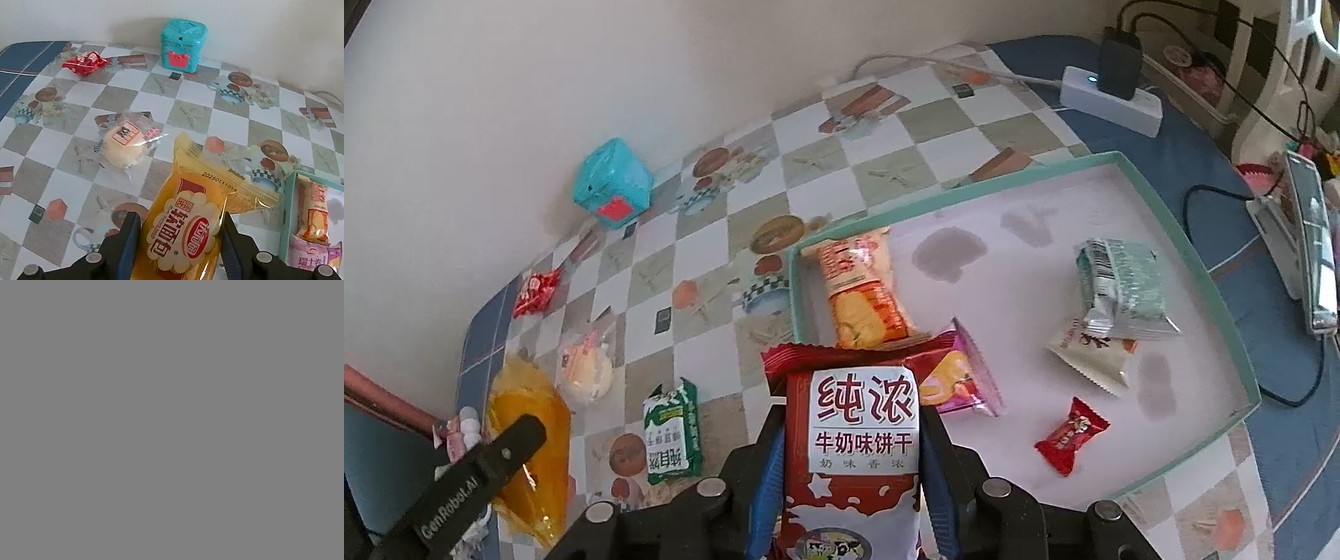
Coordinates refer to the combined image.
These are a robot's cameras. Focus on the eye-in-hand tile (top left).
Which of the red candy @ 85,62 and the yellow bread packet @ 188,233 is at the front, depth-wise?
The yellow bread packet

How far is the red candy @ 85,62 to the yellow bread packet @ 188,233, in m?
0.380 metres

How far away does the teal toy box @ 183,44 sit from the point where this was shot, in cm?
35.6 centimetres

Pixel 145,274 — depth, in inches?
3.3 inches

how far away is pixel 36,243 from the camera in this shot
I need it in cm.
21.1 centimetres

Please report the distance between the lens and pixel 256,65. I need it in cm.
43.1 centimetres

